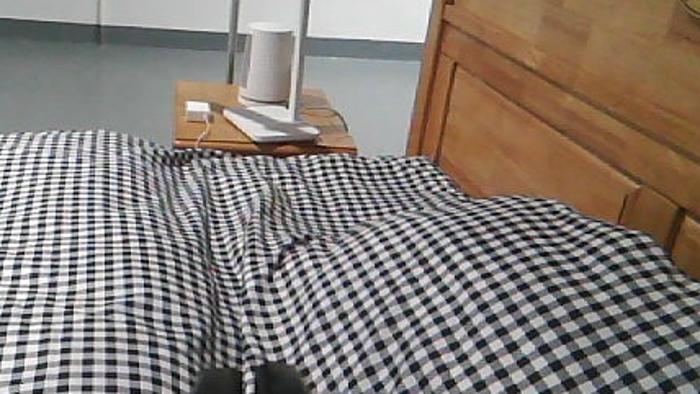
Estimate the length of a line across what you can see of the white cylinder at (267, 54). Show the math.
Real span ≈ 18.4 cm
Edge pixels: (263, 102), (270, 23)
Span in pixels = √((270 − 263)² + (102 − 23)²) = 79 px
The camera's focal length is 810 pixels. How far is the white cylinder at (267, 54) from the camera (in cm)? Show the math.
Distance from the camera = focal length × real span ÷ span in pixels = 810 × 18.4 ÷ 79 = 188.7 cm
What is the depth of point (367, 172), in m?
1.489
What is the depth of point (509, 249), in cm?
82.9
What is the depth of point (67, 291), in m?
0.899
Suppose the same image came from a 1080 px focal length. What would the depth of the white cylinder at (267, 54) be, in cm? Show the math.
Distance from the camera = focal length × real span ÷ span in pixels = 1080 × 18.4 ÷ 79 = 251.5 cm
